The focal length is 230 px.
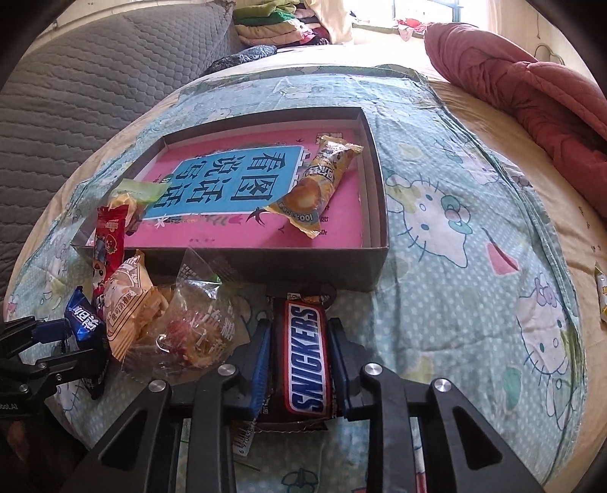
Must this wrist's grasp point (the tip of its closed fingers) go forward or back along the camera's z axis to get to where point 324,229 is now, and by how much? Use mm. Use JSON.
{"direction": "forward", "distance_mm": 30}

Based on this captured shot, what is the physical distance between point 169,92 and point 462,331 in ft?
3.862

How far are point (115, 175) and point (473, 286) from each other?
0.507 m

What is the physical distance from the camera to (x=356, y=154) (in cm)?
18.9

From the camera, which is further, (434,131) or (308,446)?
(434,131)

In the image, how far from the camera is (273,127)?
0.270m

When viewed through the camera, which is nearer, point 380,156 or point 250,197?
point 250,197

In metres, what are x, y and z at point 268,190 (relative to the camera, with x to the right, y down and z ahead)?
(-0.028, -0.065, 0.196)

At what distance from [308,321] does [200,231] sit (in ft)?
0.399

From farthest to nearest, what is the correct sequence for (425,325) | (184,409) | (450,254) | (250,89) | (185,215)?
(250,89) → (185,215) → (450,254) → (425,325) → (184,409)

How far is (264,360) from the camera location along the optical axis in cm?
9.1

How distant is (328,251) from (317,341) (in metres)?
0.043

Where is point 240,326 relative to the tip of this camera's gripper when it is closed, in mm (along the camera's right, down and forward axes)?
(-36, -1, 1)

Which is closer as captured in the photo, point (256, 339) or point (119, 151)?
point (256, 339)

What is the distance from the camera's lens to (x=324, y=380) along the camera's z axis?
0.088 meters

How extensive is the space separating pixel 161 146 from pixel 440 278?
40.0cm

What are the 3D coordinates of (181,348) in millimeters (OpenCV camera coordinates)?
(-56, 39, 94)

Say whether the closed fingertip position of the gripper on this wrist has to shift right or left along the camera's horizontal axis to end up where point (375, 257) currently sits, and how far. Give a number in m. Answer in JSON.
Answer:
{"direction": "right", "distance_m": 0.036}

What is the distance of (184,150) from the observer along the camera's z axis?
0.939 ft

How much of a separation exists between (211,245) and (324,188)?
93mm

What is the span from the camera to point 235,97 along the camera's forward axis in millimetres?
416

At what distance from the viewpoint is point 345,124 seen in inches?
9.87

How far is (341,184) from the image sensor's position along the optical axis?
0.184 meters

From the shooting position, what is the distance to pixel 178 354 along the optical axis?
9.3 centimetres

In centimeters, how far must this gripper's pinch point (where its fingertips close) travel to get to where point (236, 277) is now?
4.9

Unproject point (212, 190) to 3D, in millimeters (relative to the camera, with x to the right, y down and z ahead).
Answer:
(-86, -73, 208)

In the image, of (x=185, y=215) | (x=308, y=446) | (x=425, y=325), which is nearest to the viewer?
(x=308, y=446)
